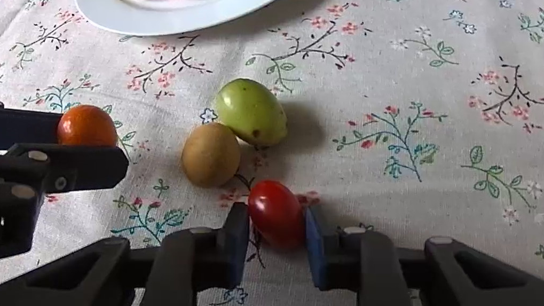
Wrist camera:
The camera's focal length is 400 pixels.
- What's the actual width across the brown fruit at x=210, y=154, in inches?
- 1.1 in
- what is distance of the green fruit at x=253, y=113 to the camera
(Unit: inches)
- 7.3 in
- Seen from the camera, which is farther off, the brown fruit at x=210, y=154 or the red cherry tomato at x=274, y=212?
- the brown fruit
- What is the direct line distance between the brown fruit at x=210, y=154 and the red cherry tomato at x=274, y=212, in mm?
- 46 mm
